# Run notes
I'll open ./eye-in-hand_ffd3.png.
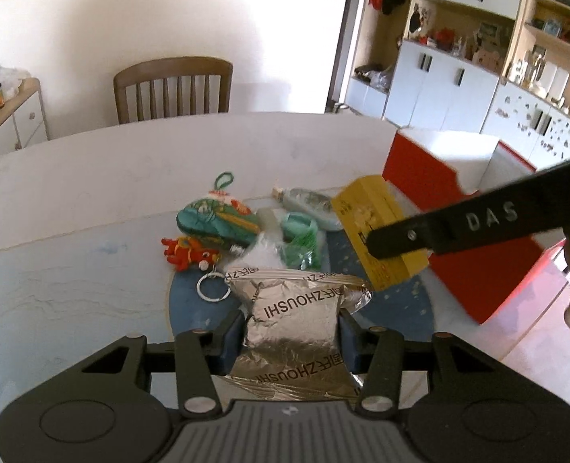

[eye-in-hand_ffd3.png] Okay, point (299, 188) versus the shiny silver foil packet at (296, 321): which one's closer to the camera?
The shiny silver foil packet at (296, 321)

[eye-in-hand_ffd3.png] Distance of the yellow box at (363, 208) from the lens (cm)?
Approximately 18.8 cm

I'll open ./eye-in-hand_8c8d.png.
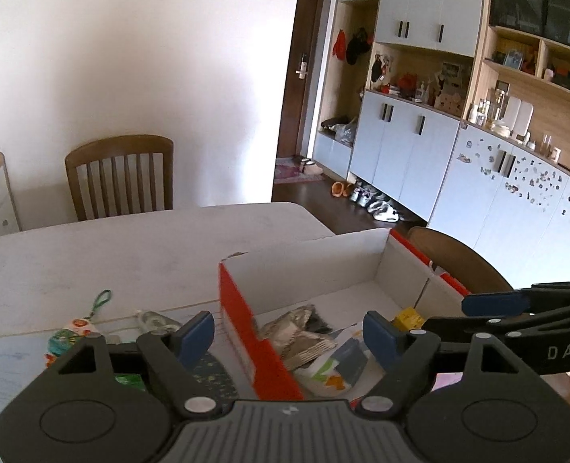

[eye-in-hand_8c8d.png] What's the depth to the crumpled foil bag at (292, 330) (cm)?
Approximately 32.5 cm

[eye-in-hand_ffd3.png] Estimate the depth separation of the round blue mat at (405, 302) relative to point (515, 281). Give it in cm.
Approximately 5.9 cm

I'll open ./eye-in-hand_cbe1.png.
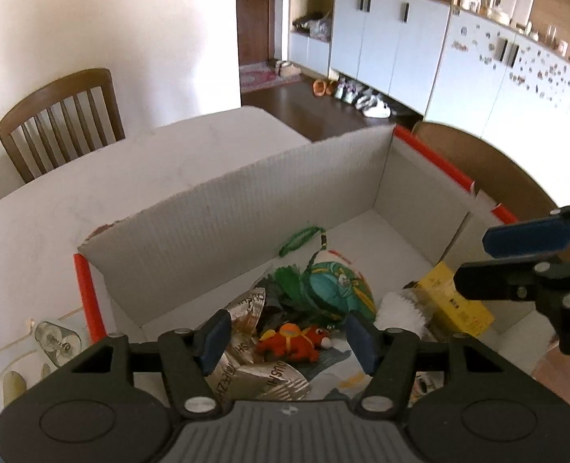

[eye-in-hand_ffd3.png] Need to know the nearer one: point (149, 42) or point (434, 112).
Point (149, 42)

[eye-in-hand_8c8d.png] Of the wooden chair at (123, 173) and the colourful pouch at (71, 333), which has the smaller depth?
The colourful pouch

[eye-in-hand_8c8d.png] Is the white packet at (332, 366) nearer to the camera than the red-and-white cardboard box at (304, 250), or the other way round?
The white packet

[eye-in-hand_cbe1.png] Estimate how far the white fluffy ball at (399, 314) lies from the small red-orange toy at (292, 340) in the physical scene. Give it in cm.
Approximately 9.2 cm

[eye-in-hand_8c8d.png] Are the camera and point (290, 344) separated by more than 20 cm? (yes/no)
Yes

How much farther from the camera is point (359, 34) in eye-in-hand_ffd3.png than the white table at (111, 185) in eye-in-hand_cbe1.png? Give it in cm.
219.7 cm

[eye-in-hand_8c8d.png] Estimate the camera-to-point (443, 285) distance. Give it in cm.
Approximately 37.7 cm

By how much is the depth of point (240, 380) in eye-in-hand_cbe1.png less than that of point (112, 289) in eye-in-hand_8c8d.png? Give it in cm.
26.0 cm

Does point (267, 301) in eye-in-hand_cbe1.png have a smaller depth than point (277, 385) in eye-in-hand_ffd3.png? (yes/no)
No

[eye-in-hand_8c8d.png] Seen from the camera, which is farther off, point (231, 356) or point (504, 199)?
Point (504, 199)

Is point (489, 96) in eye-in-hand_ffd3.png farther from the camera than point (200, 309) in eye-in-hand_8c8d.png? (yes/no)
Yes

